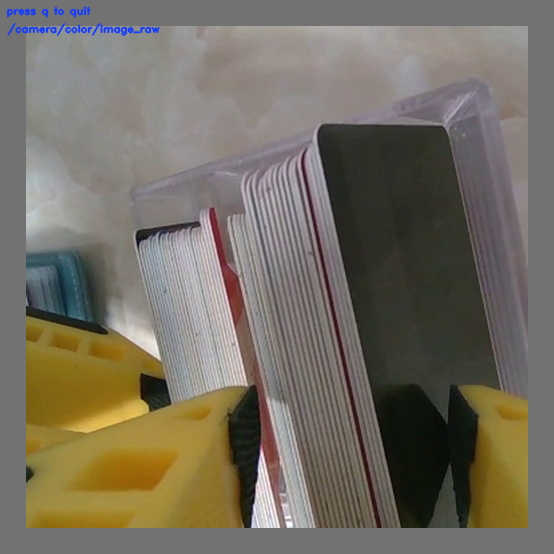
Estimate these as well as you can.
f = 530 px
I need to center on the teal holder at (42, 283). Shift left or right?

Left, as far as I can tell.

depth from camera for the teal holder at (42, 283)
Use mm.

Close to 206mm.

